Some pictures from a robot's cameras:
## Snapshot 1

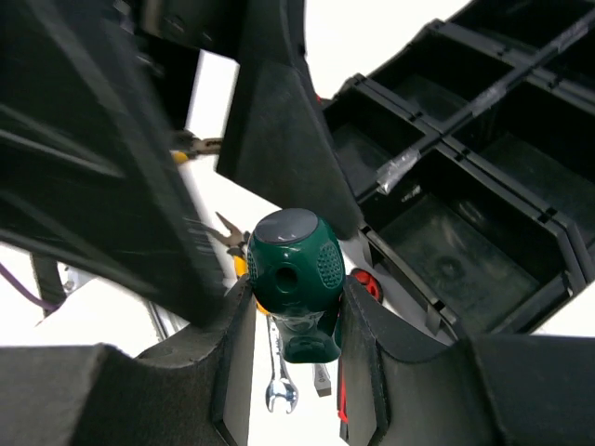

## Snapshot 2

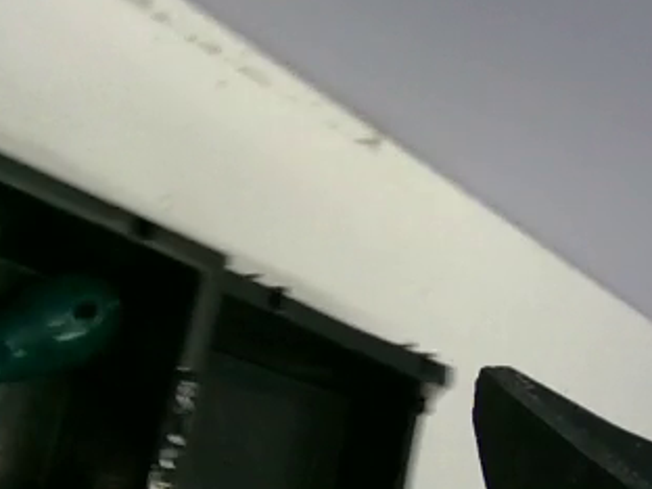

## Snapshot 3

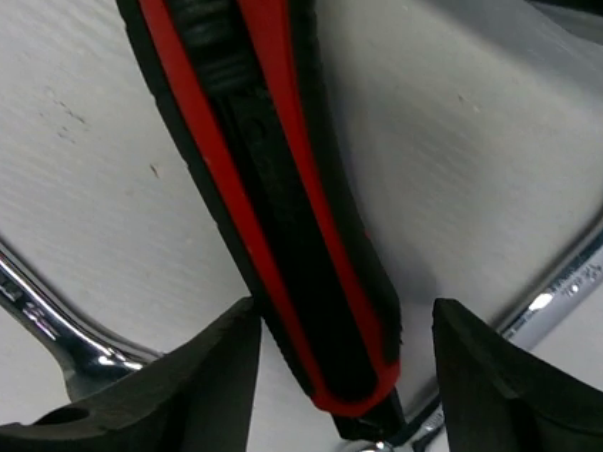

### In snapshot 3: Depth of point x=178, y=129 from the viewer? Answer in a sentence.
I'd say 12.1 cm.

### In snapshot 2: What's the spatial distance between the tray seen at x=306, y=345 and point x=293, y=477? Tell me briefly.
roughly 9.1 cm

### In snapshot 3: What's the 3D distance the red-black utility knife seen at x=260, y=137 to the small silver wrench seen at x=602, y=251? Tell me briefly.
roughly 9.1 cm

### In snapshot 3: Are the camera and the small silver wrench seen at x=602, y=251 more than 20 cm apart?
Nope

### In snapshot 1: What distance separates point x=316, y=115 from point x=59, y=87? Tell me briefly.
approx 9.2 cm

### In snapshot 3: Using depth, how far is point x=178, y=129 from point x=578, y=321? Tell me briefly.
Around 11.7 cm.

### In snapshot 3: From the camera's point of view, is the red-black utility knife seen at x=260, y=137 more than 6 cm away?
Yep

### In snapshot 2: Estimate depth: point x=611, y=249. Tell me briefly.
Depth: 55.9 cm.

